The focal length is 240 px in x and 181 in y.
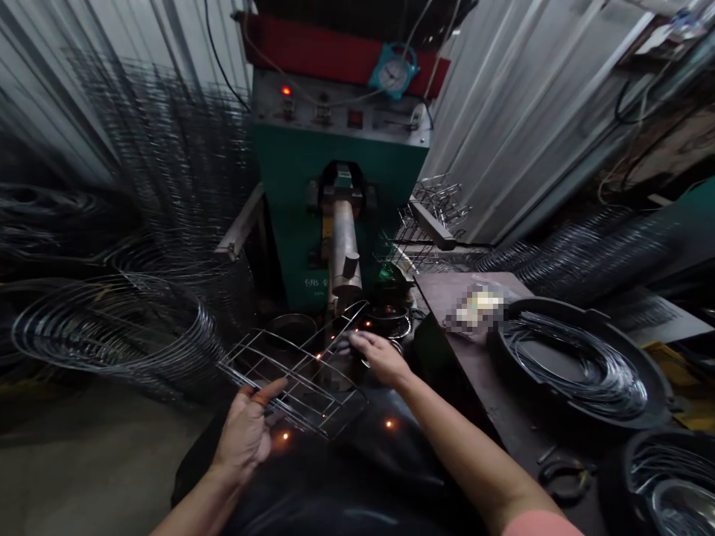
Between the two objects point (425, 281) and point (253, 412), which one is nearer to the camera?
point (253, 412)

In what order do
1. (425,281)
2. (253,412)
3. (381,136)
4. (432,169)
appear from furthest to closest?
(432,169) > (425,281) > (381,136) > (253,412)

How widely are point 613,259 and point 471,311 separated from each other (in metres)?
0.883

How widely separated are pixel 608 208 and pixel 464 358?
1.392 metres

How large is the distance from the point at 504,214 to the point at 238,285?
1560mm

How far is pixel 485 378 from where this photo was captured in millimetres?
546

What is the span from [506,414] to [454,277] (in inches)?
20.56

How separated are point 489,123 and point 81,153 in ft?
5.313

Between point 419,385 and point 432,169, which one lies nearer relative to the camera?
point 419,385

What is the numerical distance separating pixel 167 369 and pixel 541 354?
90.9 centimetres

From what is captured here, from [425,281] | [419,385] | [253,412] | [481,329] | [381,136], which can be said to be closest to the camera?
[253,412]

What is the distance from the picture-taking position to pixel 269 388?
1.001 ft

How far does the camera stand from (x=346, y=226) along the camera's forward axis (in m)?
0.422

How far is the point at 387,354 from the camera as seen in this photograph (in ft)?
1.166

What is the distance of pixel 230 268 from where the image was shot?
64.6cm

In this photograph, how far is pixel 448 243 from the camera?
0.430 meters

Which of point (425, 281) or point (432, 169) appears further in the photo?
point (432, 169)

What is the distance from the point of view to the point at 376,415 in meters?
0.430

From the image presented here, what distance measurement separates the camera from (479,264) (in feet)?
4.534

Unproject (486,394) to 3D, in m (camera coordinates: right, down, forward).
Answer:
(0.295, 0.383, 0.515)

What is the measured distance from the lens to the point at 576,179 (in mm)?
1252

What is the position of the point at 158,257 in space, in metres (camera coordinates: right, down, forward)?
(-0.574, -0.040, 0.719)

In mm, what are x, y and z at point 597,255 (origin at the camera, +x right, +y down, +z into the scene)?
(1048, -75, 976)
